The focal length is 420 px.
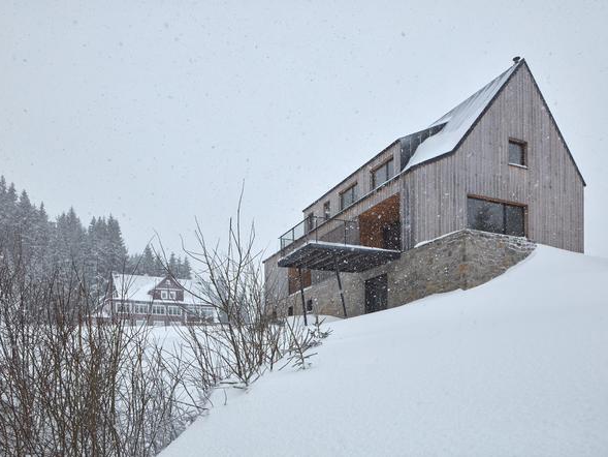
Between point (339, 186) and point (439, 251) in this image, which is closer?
point (439, 251)

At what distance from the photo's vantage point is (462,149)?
44.1ft

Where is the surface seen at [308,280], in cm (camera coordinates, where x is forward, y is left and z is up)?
(2024, -20, -254)

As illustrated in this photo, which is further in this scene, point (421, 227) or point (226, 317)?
point (421, 227)

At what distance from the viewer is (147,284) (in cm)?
4183

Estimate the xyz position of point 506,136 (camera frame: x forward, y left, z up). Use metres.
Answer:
(14.33, -6.85, 3.09)

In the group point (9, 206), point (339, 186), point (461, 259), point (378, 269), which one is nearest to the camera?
point (461, 259)

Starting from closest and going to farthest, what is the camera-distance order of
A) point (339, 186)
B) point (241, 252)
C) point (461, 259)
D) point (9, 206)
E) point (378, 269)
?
point (241, 252) → point (461, 259) → point (378, 269) → point (339, 186) → point (9, 206)

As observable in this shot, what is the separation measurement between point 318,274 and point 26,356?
53.3ft

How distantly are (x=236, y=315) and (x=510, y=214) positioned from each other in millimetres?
12214

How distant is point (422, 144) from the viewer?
15.5 meters

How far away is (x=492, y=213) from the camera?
13.7 meters

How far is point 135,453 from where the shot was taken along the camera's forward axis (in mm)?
3440

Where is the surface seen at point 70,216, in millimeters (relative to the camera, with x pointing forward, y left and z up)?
(53994, 30825, 1556)

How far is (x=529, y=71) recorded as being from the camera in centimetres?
1535

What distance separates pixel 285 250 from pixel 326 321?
5113 mm

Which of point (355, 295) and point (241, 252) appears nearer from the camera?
point (241, 252)

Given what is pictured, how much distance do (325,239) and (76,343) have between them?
1309 cm

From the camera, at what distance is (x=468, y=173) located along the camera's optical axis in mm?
13386

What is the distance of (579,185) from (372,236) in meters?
7.67

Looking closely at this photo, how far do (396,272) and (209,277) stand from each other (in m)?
10.5

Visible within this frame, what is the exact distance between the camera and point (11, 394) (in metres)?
2.98

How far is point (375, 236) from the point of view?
16062 millimetres
